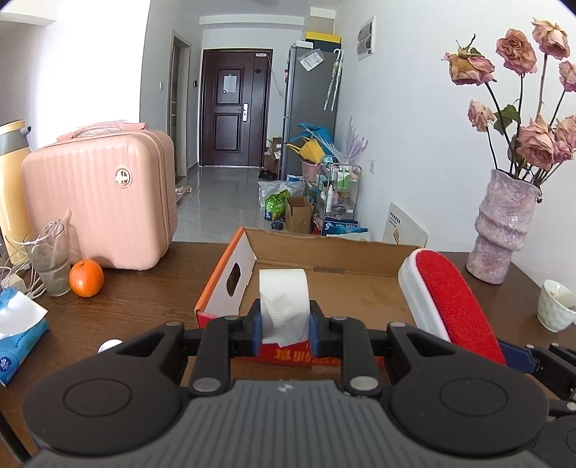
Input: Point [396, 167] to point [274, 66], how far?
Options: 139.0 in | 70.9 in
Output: 139.0 in
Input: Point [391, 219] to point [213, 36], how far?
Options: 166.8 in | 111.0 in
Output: 166.8 in
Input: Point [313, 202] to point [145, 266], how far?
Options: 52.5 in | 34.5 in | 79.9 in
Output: 79.9 in
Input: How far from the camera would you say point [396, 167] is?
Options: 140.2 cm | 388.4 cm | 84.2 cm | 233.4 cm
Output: 140.2 cm
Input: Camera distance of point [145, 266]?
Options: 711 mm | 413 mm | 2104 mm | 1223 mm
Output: 413 mm
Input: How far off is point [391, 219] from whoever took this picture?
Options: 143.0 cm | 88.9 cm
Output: 143.0 cm
